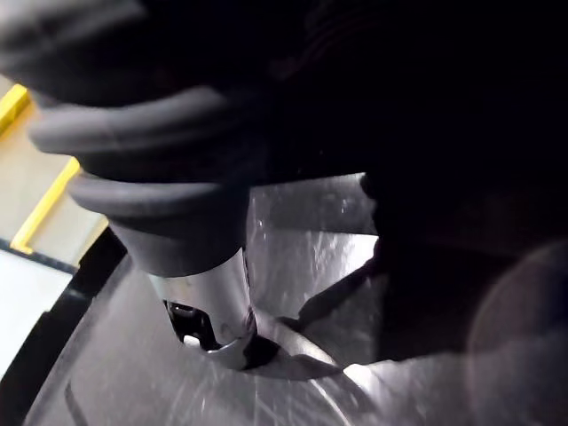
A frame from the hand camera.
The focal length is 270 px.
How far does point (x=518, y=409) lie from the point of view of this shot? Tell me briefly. In camera coordinates, point (x=518, y=409) has a depth of 2.1 in.
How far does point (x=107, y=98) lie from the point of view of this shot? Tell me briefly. In camera coordinates, point (x=107, y=98) has a depth of 1.5 in.
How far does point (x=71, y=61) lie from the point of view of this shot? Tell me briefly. In camera coordinates, point (x=71, y=61) has a depth of 1.4 in.
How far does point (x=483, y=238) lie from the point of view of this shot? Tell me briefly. In camera coordinates, point (x=483, y=238) has a depth of 2.9 in.
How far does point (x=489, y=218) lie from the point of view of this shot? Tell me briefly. In camera coordinates, point (x=489, y=218) has a depth of 2.9 in.
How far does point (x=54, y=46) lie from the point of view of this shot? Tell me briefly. In camera coordinates, point (x=54, y=46) has a depth of 1.3 in.
